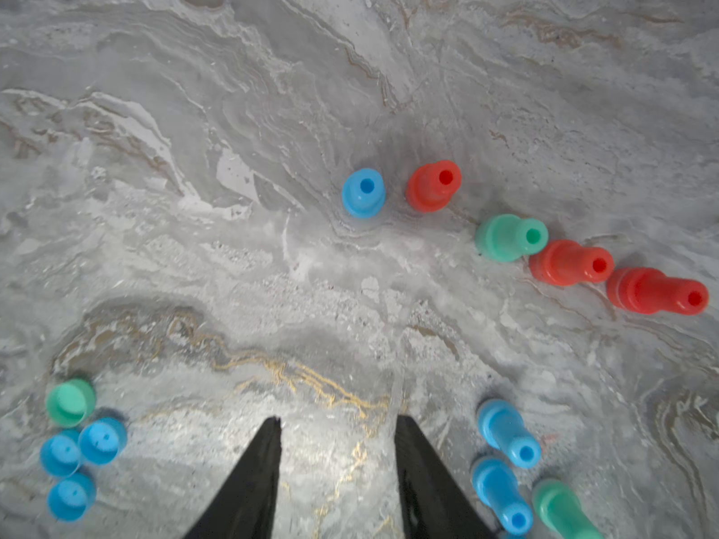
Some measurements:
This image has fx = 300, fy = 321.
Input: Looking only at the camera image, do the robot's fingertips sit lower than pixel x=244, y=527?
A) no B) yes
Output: A
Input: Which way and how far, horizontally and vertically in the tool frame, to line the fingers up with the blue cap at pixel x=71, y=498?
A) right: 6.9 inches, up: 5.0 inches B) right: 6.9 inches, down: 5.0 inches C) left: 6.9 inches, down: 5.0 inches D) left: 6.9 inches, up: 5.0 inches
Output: C
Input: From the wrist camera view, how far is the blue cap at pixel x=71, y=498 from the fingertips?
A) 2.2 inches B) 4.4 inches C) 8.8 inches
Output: C
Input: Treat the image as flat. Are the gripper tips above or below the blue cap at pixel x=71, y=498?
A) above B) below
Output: A
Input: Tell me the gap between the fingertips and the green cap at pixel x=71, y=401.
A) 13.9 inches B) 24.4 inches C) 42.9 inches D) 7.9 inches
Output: D
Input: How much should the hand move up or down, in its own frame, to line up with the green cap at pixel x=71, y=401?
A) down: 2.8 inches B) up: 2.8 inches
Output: A
